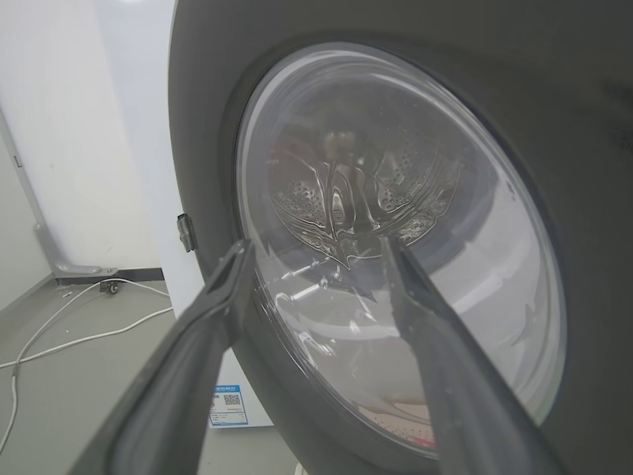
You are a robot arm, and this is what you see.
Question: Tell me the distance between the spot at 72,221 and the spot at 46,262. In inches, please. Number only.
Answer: 7.4

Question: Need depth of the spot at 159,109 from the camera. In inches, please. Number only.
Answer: 14.7

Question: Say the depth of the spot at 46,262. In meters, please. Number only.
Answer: 1.114

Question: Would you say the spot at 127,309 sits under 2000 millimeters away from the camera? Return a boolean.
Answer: true

